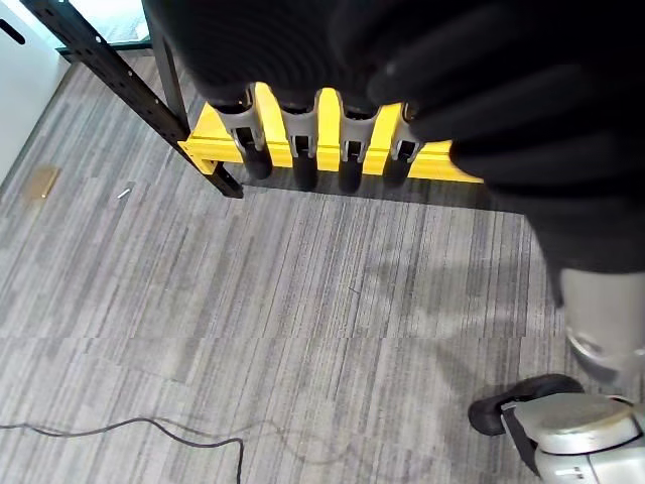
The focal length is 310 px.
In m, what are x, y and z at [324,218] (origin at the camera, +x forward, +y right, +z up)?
(0.740, -0.011, 0.101)

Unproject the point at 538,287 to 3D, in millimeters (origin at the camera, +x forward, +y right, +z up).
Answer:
(587, 388, -49)

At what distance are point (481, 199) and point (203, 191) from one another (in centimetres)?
68.6

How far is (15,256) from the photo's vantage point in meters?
0.944

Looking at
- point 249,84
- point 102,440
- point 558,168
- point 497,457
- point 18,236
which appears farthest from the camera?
point 18,236

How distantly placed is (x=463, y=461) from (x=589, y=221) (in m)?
0.610

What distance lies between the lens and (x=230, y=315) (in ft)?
2.344

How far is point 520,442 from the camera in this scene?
14.32 inches

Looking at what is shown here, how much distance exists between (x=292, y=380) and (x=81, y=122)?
44.90 inches

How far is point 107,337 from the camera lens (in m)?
0.772

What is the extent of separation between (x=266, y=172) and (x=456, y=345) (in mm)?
540

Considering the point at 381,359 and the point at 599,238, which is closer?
the point at 599,238

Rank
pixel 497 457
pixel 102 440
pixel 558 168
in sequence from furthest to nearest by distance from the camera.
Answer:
1. pixel 102 440
2. pixel 497 457
3. pixel 558 168

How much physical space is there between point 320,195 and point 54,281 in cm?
77.0

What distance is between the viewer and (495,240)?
0.631 metres

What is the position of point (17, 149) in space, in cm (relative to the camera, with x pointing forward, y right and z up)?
(106.0, -104.8, 37.7)

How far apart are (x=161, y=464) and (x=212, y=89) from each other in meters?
0.789

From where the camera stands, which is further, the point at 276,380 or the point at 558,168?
the point at 276,380

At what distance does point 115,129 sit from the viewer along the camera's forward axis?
102.4 centimetres

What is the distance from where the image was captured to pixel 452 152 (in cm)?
7.3

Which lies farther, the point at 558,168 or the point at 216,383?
the point at 216,383

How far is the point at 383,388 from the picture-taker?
0.595 m

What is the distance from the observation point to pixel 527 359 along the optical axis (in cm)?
55.6
